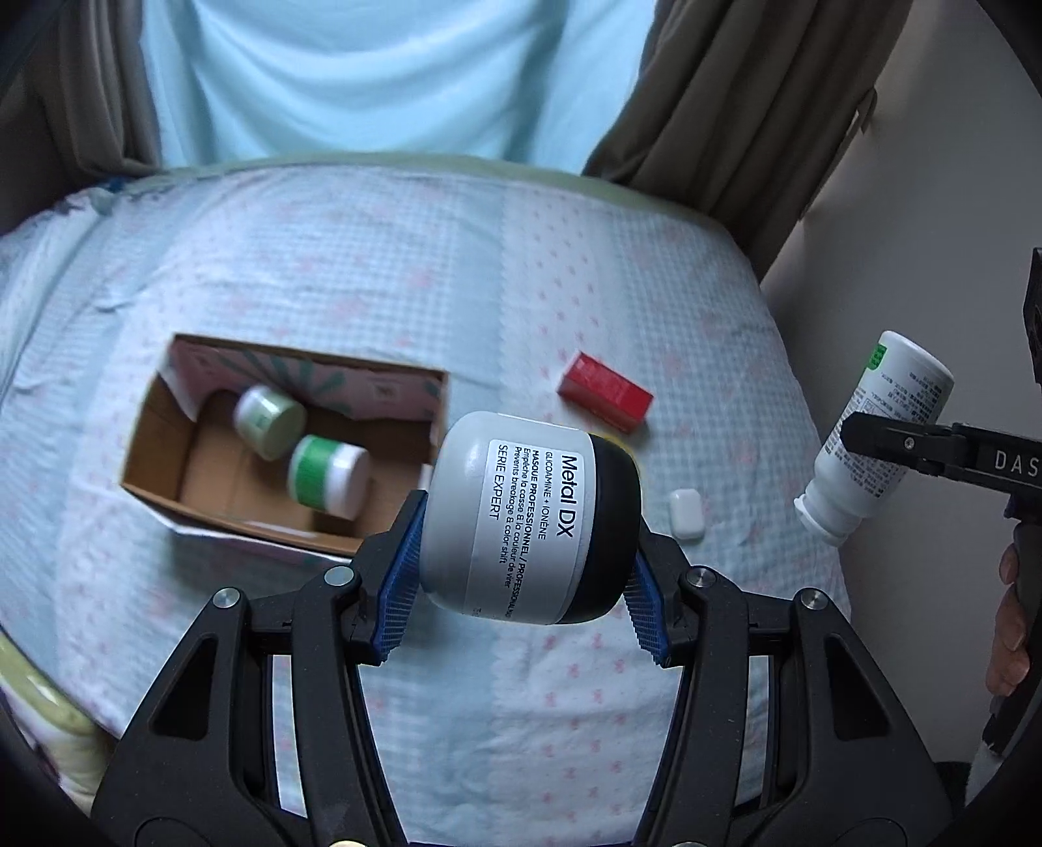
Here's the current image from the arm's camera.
The red box at (591, 384) — how wide is it in reality? Answer in m.

0.061 m

I'm curious how long the red box at (591, 384) is. Answer in m.

0.119 m

How far does the camera sit from the red box at (591, 384)? Answer in m.

0.503 m

How far back from the lens is the cardboard box at (189, 468)? Answer in m.

0.375 m

